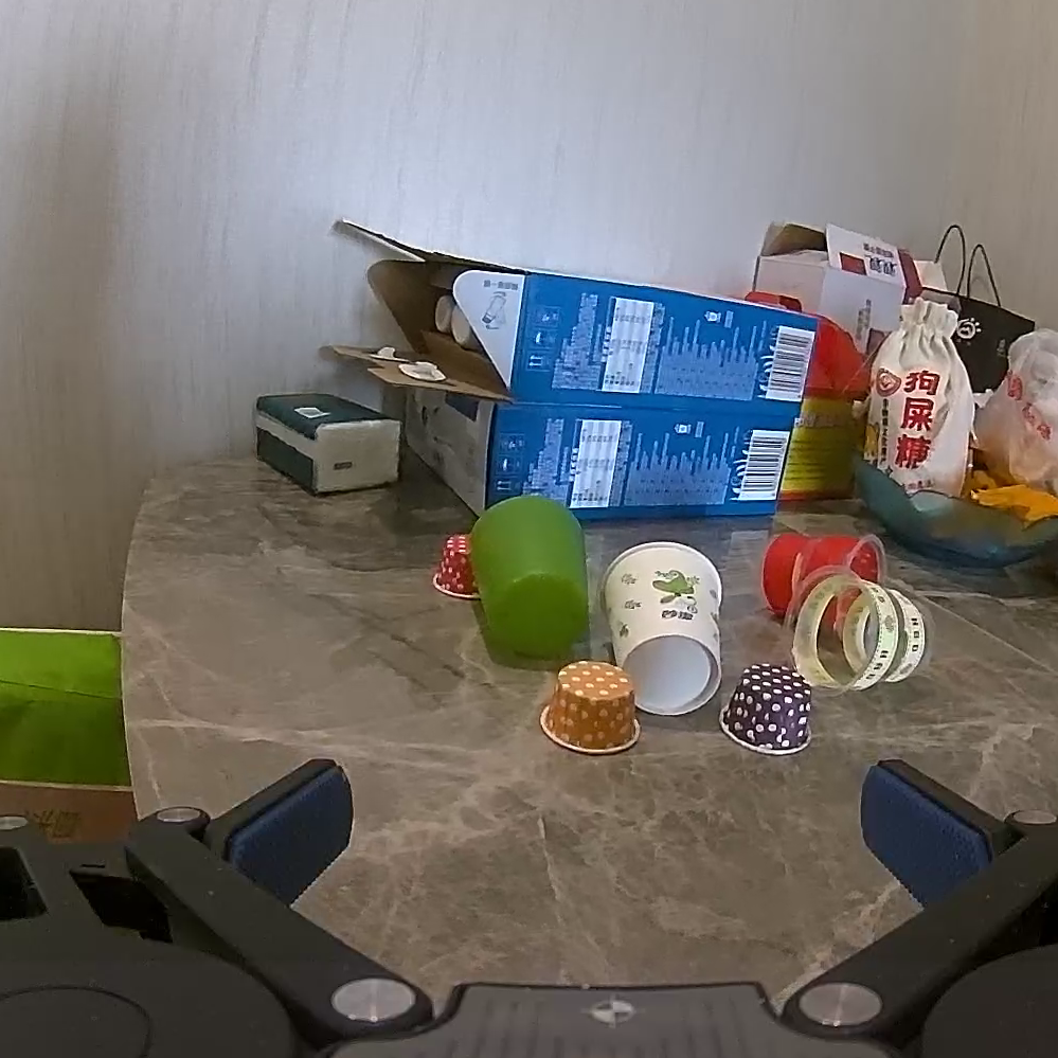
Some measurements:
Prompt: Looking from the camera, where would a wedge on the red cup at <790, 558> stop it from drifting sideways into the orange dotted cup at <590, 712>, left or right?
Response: left

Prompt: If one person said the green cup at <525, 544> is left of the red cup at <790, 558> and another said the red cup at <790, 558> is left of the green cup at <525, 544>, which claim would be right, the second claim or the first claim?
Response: the first claim

